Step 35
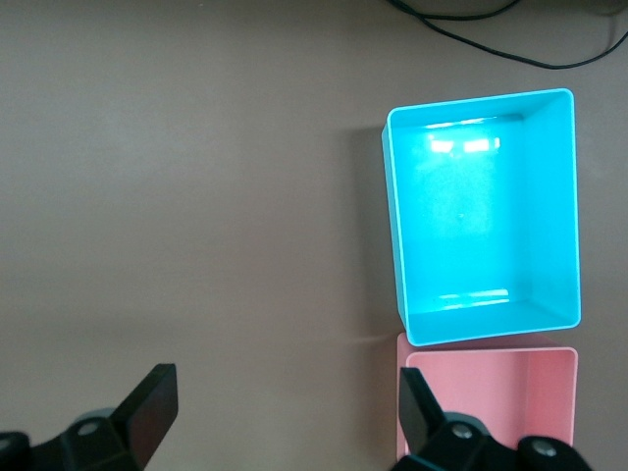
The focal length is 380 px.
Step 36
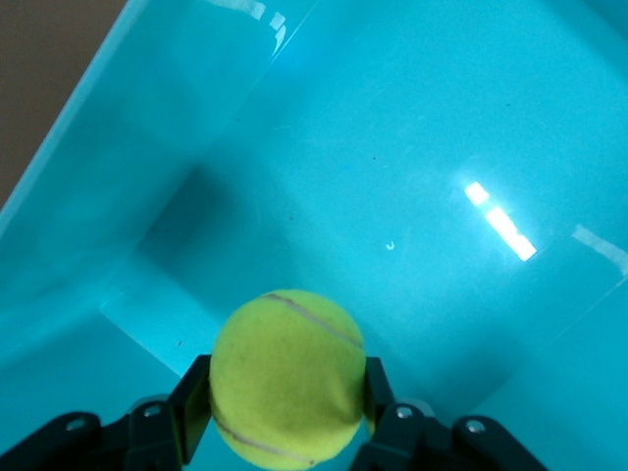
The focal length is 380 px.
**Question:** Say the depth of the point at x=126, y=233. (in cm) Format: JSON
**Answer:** {"result_cm": 20.2}

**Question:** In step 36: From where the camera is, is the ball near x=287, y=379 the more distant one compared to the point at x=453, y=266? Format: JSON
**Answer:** {"result": false}

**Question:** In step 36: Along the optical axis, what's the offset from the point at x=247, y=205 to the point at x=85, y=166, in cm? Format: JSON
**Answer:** {"result_cm": -8.0}

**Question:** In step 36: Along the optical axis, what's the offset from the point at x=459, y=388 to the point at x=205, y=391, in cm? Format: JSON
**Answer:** {"result_cm": -8.8}

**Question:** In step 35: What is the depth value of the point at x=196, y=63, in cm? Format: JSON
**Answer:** {"result_cm": 56.8}

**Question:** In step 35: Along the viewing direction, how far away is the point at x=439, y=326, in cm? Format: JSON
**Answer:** {"result_cm": 55.7}

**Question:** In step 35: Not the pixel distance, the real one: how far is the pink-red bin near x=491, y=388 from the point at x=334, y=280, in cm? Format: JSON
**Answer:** {"result_cm": 32.2}

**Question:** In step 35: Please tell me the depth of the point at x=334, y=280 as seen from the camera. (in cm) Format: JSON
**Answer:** {"result_cm": 61.0}

